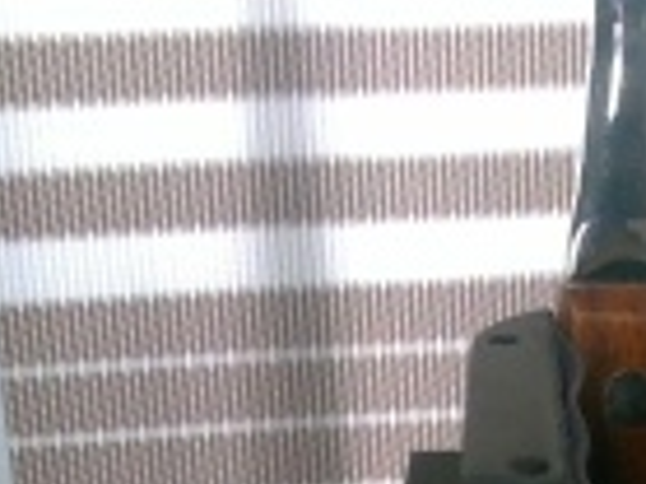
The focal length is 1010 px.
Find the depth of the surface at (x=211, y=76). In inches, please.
7.4
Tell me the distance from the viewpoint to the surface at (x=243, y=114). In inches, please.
7.4
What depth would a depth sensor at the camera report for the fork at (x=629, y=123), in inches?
4.1
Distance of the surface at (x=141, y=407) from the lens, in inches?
7.6
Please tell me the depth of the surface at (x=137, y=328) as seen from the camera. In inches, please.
7.5
